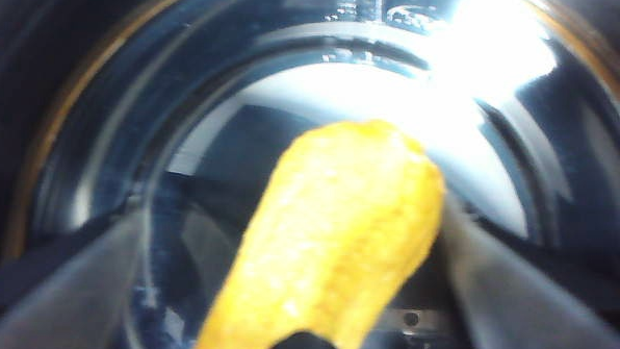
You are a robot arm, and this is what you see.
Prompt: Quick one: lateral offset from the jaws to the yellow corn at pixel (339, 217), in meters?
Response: 0.01 meters right.

